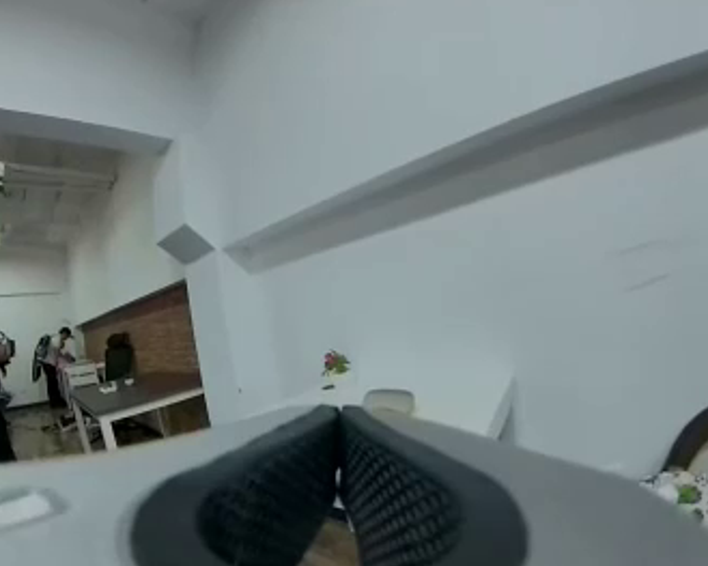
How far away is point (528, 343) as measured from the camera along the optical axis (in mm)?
987

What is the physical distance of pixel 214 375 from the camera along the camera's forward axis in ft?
5.759

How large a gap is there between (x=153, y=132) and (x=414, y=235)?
1.527 metres

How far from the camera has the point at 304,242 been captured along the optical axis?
152.1 centimetres

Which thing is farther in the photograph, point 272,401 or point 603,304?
point 272,401

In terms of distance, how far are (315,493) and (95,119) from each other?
1953mm

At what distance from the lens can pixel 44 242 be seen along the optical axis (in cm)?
516.5

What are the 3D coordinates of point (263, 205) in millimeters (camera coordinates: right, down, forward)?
(-417, -354, 1429)

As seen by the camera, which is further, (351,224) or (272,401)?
(272,401)

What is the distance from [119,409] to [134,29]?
2.317 meters

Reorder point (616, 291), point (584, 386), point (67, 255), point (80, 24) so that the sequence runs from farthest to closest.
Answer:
point (67, 255) > point (80, 24) > point (584, 386) > point (616, 291)

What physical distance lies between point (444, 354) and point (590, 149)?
0.836 metres

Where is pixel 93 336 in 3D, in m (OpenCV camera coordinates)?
(-4.449, 1.036, 4.670)

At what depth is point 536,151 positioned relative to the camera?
2.991 feet

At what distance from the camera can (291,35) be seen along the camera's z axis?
49.57 inches

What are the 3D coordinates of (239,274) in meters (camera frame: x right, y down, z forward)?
(-0.628, -0.041, 1.727)

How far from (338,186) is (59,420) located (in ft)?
16.708

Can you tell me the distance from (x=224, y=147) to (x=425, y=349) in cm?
144.4

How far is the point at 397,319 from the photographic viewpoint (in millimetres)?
1263

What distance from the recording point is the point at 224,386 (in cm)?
169.5

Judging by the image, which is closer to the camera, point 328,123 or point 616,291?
point 616,291

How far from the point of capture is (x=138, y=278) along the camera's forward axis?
8.679 ft

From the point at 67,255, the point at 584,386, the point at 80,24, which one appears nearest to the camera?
the point at 584,386
